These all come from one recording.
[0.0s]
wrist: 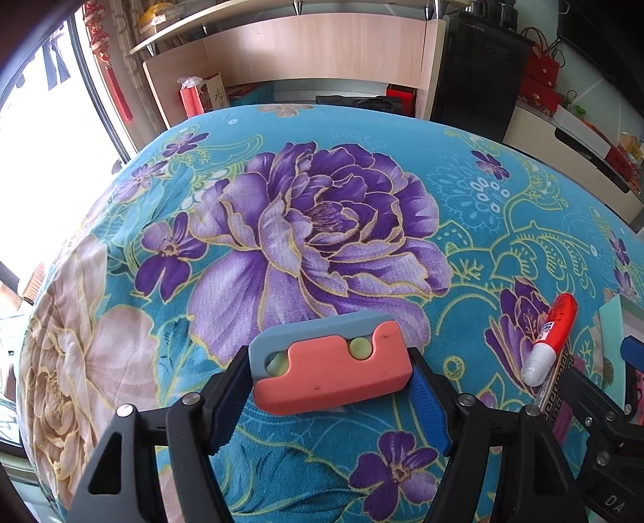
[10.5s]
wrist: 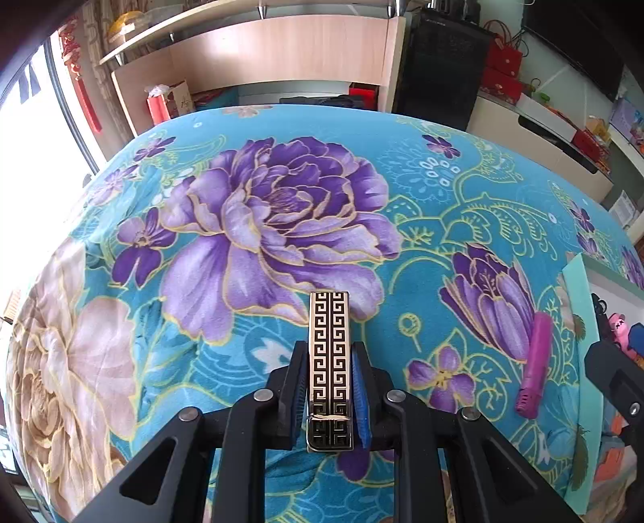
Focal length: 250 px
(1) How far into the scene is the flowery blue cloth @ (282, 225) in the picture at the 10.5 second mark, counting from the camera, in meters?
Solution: 0.169 meters
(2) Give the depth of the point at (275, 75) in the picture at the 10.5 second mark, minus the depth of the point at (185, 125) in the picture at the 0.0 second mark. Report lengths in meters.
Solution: 0.654 meters
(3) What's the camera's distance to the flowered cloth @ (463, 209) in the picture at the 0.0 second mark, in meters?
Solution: 0.169 meters
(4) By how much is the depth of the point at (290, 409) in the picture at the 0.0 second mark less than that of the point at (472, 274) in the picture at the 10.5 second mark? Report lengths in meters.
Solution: 0.061 meters
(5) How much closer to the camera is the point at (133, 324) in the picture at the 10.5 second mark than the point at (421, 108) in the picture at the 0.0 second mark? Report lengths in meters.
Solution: 0.599 meters
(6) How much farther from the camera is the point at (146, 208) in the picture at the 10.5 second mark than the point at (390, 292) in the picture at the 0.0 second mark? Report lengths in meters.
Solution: 0.032 meters
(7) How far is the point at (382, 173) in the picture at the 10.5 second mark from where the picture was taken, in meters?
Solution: 0.199 meters
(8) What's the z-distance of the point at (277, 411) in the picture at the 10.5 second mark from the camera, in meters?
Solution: 0.075 meters
